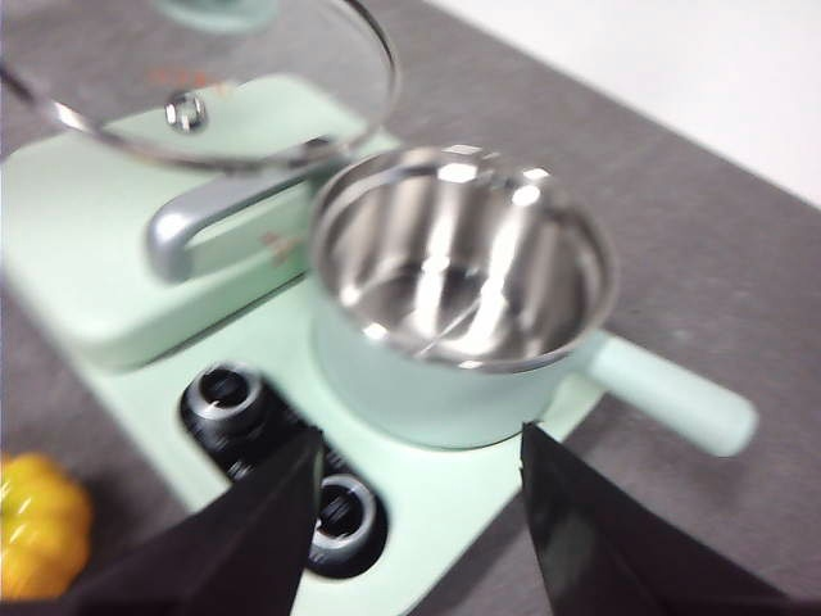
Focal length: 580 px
How far do I shift left or right to line up with the steamer located at (456, 294)? Answer in a sentence. The lateral offset of the steamer located at (456, 294) from the gripper fingertips is 22mm to the right.
Tell me the along-axis distance from the gripper's tips to the steamer located at (456, 294). Answer in a sentence. Counting only the direction the gripper points, the steamer located at (456, 294) is ahead of the jaw tips by 239mm.
